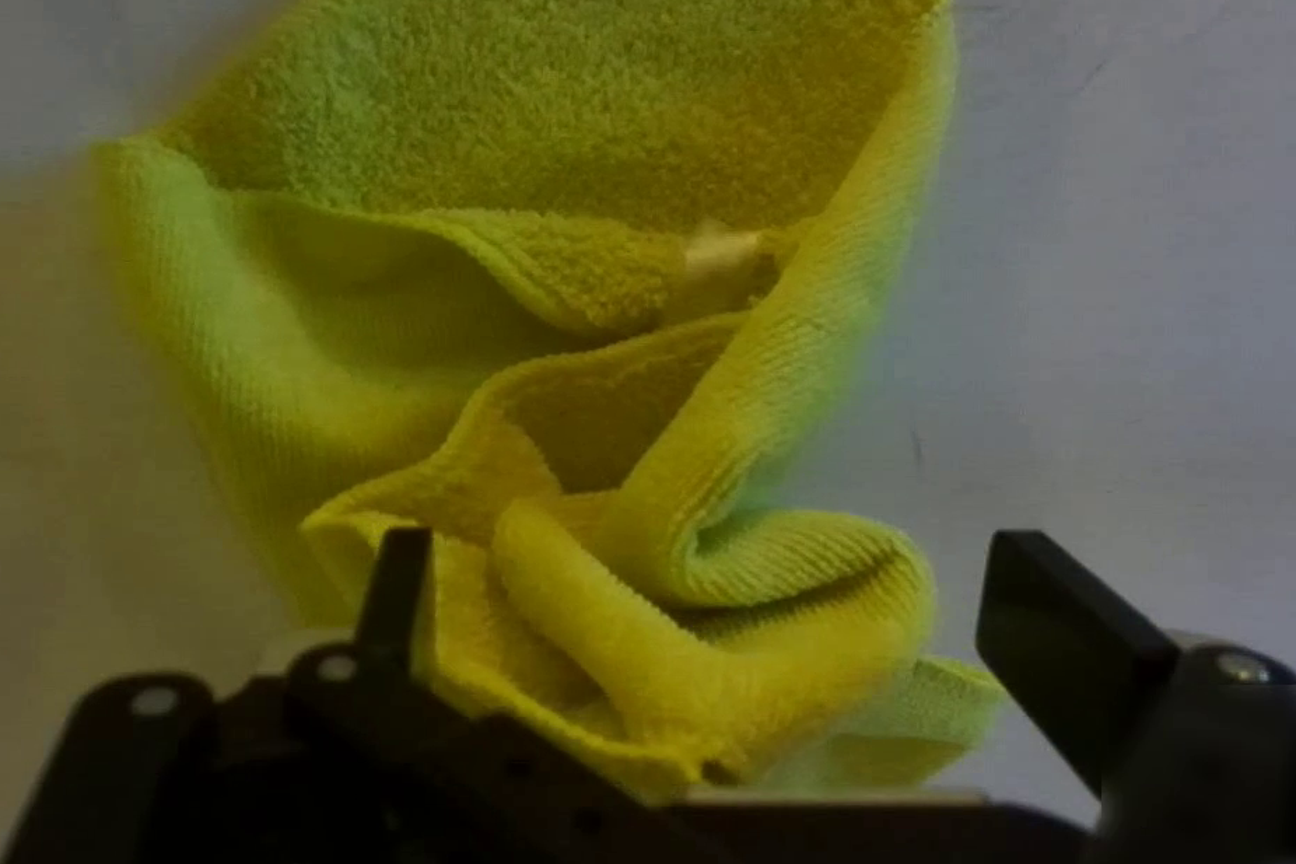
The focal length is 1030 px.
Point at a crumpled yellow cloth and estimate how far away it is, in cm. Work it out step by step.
Location: (598, 93)
Edges: (174, 386), (865, 335)
Apparent size = sqrt((865 - 174)**2 + (386 - 335)**2) = 693 px
Real size ~ 13.7 cm
Depth = focal length * real size / apparent size = 1030 * 13.7 / 693 = 20.4 cm
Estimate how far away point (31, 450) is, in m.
0.228
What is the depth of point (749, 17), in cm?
22.7
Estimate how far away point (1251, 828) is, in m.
0.083
